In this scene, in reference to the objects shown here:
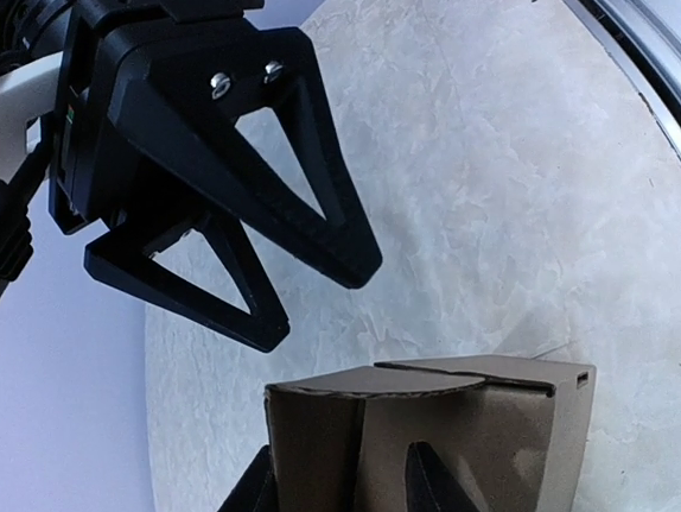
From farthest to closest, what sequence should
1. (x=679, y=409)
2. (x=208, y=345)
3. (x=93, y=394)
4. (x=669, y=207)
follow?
(x=93, y=394), (x=208, y=345), (x=669, y=207), (x=679, y=409)

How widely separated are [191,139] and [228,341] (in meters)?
0.365

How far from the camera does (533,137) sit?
0.217m

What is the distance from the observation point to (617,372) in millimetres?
161

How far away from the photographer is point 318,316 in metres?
0.324

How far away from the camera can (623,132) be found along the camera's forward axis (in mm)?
176

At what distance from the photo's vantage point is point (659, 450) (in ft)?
0.444

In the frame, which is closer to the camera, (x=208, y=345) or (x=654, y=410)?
(x=654, y=410)

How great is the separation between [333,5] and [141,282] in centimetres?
40.4

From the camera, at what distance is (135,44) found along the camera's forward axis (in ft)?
0.250

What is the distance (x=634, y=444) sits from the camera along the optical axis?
145 mm

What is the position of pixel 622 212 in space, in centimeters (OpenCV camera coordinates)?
(13.8, -2.1, 17.3)

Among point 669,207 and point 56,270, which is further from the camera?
point 56,270

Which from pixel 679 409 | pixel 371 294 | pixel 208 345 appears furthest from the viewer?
pixel 208 345

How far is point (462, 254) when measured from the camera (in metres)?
0.240

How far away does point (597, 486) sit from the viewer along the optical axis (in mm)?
152

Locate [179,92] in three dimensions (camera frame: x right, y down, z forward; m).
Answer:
(-0.035, -0.036, 0.083)

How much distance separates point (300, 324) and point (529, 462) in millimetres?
259

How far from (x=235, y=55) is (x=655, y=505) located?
0.238m

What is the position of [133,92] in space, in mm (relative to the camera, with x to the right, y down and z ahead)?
(-45, -35, 79)

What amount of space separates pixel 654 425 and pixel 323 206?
0.173 metres

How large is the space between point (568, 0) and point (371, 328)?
258 millimetres

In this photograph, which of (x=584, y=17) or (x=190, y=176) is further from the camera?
(x=584, y=17)
